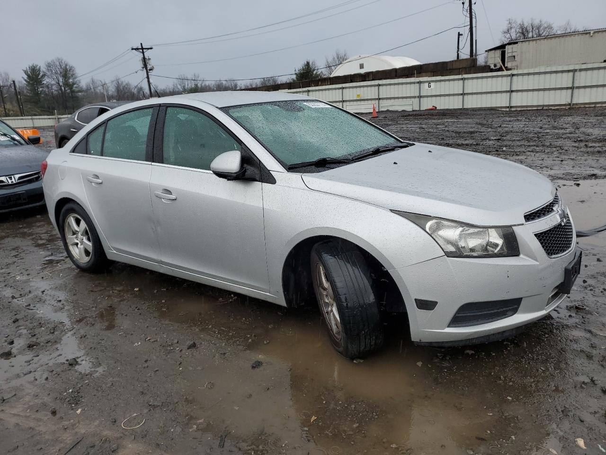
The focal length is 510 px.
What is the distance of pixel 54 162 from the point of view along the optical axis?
200 inches

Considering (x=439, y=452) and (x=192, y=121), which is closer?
(x=439, y=452)

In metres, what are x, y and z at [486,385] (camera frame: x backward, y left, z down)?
(-2.91, -1.05, 0.90)

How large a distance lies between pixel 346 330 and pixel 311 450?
29.3 inches

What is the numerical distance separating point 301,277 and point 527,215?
147 cm

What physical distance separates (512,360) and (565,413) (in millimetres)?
521

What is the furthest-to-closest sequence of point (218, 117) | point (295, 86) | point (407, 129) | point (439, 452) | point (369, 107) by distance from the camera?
point (295, 86) > point (369, 107) > point (407, 129) > point (218, 117) > point (439, 452)

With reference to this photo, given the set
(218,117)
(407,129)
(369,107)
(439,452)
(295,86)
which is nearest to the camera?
(439,452)

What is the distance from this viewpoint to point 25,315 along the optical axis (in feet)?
14.2

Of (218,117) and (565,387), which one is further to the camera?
(218,117)

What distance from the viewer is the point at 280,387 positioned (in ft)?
10.0

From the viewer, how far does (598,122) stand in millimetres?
16859

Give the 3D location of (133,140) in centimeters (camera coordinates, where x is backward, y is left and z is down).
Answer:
(-439, 146, -75)

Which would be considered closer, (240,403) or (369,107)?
(240,403)

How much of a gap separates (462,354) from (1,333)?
3.49 metres

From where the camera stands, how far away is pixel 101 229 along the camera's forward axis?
15.2ft

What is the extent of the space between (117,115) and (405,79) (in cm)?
2677

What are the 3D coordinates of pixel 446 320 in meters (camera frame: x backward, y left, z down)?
(-2.78, -0.79, 0.51)

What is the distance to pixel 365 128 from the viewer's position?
4395 millimetres

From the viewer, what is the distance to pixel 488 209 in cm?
275

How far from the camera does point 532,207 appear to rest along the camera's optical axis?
9.49ft

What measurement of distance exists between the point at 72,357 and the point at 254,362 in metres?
1.33

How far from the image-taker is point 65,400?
307cm
